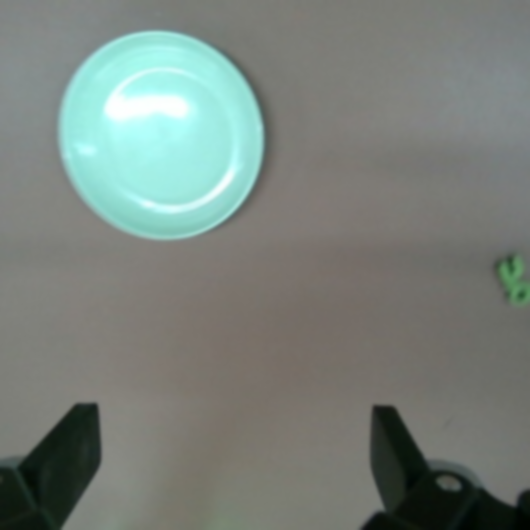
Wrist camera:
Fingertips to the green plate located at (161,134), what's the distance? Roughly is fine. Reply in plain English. The gap between the jaw tips and the green plate located at (161,134) is about 37 cm.
